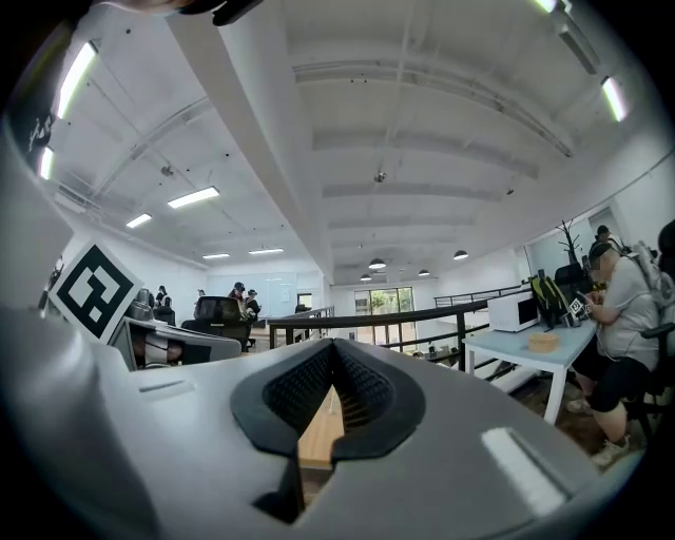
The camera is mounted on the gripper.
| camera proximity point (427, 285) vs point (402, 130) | point (402, 130) |
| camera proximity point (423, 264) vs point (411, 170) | point (411, 170) |
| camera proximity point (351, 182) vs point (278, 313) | point (351, 182) |
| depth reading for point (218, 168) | 248 centimetres |
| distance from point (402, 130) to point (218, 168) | 350 centimetres |
